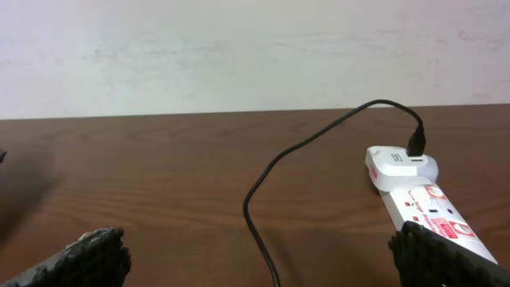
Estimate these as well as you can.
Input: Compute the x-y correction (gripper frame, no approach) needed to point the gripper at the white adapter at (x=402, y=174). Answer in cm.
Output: Right 16.7 cm, then down 7.9 cm
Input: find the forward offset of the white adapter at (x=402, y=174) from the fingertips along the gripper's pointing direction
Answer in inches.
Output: 7.8 in
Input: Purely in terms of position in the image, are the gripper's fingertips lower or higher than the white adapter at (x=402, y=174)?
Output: Lower
